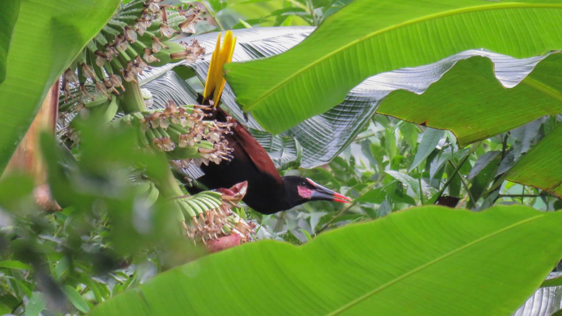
[request] Looking at this photo, what's the depth of the flower cluster at pixel (188, 132) in metres?
[reply] 1.36 metres
[request] Is the spot at pixel (516, 102) more remote from the camera than the spot at pixel (66, 48)? True or false?
[reply] true
[request] Camera-to-spot at pixel (545, 94) range in metres?
[reply] 1.70 metres
[request] i need the depth for the spot at pixel (51, 36)
Give it in metres.
[reply] 1.19 metres
